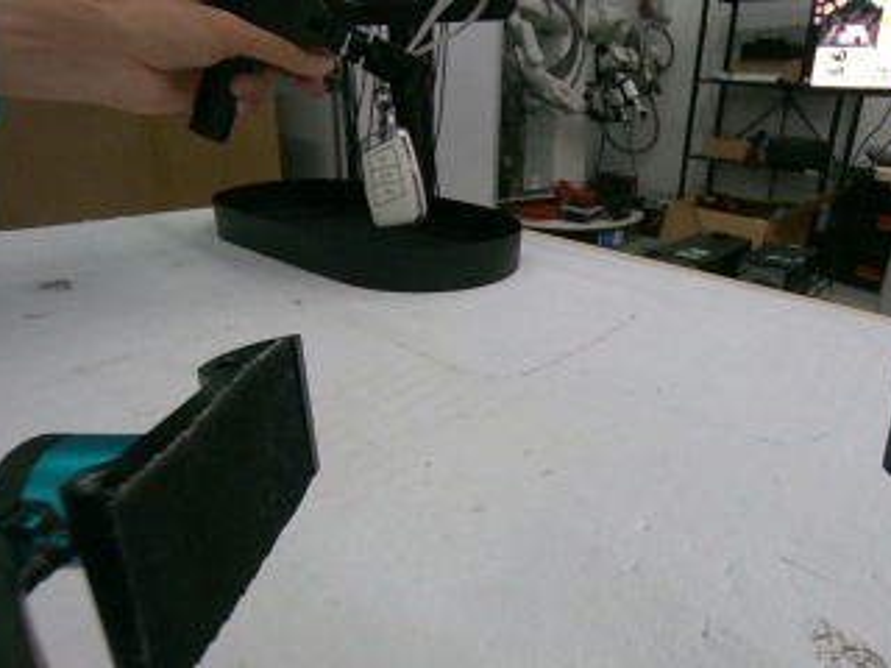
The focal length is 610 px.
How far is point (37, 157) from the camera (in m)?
1.598
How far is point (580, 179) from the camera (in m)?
3.322
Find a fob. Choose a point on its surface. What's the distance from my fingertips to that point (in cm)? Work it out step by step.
Where the fingertips would meet: pixel (581, 368), depth ~ 11.2 cm
Fob: pixel (393, 182), depth ~ 40.3 cm
Forward = object depth - fingertip depth = 40.3 - 11.2 = 29.1 cm
Right of the fingertips ~ -10.2 cm
Down from the fingertips ~ -10.7 cm
Distance = sqrt(forward**2 + right**2 + down**2) = sqrt(29.1**2 + (-10.2)**2 + (-10.7)**2) = 32.6 cm
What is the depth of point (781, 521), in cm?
20.4
